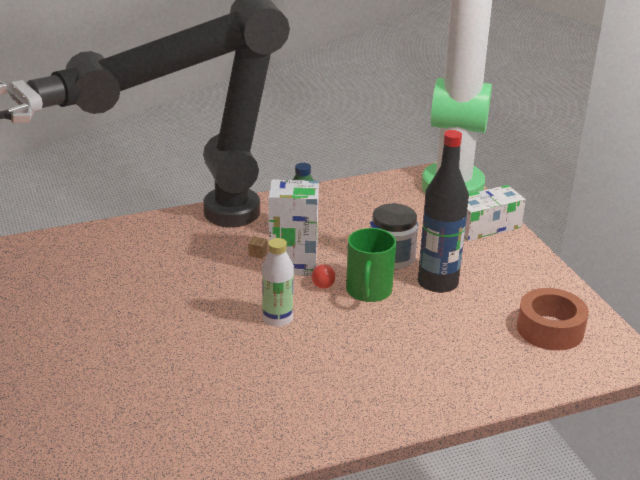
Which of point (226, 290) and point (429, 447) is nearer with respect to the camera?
point (429, 447)

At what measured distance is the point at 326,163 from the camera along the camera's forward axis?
4.022 m

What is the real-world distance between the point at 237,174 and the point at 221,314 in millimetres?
317

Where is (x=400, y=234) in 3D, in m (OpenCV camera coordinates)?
(0.147, -0.010, 1.874)

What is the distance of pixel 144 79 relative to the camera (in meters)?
1.893

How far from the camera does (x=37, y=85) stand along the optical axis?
71.71 inches

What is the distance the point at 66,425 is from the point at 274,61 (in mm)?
3507

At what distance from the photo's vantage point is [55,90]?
6.035 feet

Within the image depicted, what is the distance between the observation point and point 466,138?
2076 mm

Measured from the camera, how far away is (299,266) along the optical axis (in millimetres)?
1883

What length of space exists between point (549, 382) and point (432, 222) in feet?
1.116

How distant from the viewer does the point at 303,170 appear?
1.912m

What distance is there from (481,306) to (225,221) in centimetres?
53.3

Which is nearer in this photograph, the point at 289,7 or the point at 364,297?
the point at 364,297

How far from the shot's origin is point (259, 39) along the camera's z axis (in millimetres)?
1847

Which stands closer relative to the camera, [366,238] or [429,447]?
[429,447]

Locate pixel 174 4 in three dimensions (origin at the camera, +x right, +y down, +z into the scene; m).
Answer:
(-0.607, -0.982, 4.287)

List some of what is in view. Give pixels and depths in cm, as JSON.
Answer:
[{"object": "box", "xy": [295, 221], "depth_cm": 183.2}]
